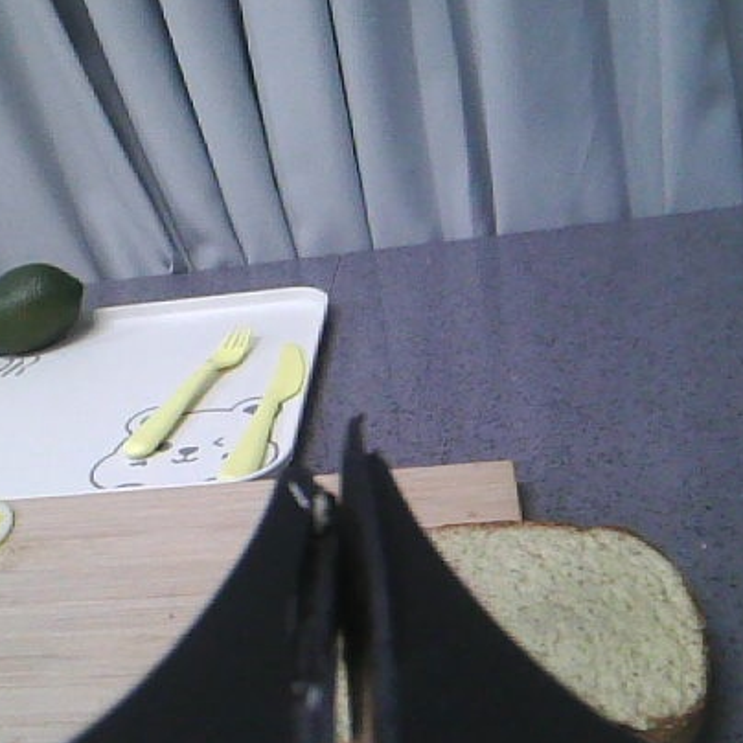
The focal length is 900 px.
**Along the approach direction, how far must the gripper still advance to reach the bread at (594, 604) (centimeters)? Answer in JSON.**
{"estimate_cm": 18.4}

**The bread at (594, 604) sits on which side of the fingers, left or right? Answer in JSON.**
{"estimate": "right"}

**Where does the bread at (594, 604) lie vertically with respect to the gripper's line of approach, according to the wrist camera (centimeters)? Answer in JSON. Positive means down.**
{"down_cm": 16.4}

